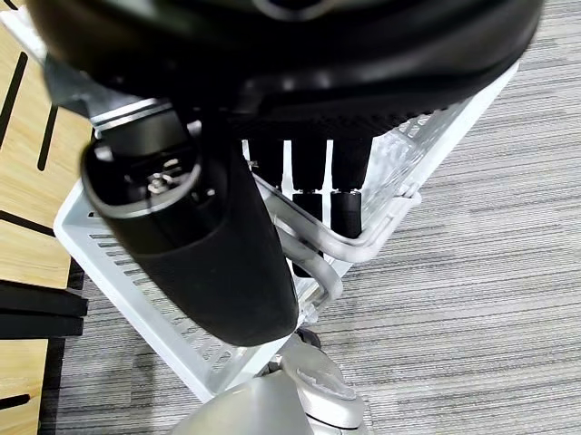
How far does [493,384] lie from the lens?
0.533 m

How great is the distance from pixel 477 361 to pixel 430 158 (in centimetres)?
51.7

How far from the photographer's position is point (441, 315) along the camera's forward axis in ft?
1.922

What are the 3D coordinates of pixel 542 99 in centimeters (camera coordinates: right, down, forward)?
(69.7, -35.2, 74.9)

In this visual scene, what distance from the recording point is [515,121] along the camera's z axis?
733 millimetres

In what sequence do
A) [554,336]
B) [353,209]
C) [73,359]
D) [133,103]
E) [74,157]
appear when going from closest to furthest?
[133,103] < [353,209] < [554,336] < [73,359] < [74,157]

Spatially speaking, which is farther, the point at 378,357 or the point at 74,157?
the point at 74,157

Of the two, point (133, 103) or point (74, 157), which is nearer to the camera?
point (133, 103)

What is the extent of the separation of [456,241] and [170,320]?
2.032ft

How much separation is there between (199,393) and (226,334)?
9.41 inches

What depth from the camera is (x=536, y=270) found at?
1.961 feet

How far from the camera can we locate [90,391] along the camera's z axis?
592mm

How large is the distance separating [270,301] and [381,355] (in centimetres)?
58.4

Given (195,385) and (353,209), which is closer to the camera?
(353,209)

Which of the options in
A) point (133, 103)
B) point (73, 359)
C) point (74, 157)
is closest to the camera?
point (133, 103)

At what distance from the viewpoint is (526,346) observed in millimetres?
549

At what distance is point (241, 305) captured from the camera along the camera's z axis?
7.6 centimetres

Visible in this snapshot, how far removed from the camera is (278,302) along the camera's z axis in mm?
81

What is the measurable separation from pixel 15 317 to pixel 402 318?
2.447 ft

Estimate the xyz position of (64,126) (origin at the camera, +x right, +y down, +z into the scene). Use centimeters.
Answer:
(-55.0, -24.4, 66.6)

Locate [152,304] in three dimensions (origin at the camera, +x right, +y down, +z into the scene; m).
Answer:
(-0.160, 0.090, 0.319)

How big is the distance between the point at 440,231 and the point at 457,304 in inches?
6.61

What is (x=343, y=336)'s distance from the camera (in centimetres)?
58.9
